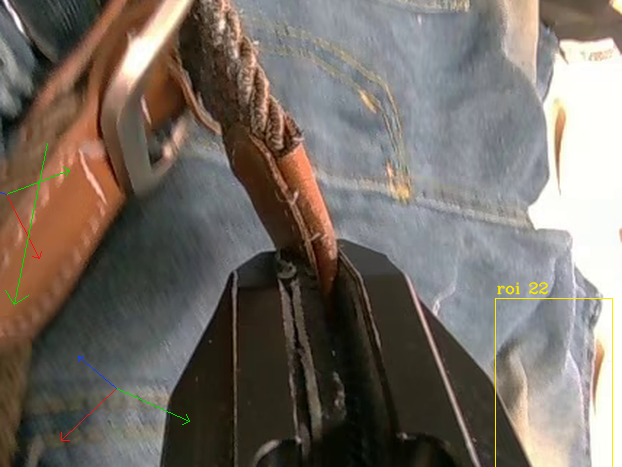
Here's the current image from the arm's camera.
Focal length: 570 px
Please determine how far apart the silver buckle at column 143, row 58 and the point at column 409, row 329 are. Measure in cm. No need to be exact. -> The straight-line distance between the silver buckle at column 143, row 58 and the point at column 409, row 329 is 5 cm.
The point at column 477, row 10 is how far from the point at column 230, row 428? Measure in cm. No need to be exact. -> The real-world distance between the point at column 230, row 428 and the point at column 477, row 10 is approximately 28 cm.
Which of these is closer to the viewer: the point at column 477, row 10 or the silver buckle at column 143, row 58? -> From the camera's viewpoint, the closer of the point at column 477, row 10 and the silver buckle at column 143, row 58 is the silver buckle at column 143, row 58.
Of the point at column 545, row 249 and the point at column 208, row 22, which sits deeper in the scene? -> Between the point at column 545, row 249 and the point at column 208, row 22, the one lying at greater depth is the point at column 545, row 249.
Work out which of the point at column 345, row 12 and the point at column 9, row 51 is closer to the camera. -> Between the point at column 345, row 12 and the point at column 9, row 51, the one that comes first in depth is the point at column 9, row 51.
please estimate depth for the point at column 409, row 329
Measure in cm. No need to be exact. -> From where the picture was taken, the point at column 409, row 329 is about 7 cm away.
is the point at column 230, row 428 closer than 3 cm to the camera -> No.
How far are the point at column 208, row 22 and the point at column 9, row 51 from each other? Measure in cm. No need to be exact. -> The vector from the point at column 208, row 22 to the point at column 9, row 51 has a length of 4 cm.
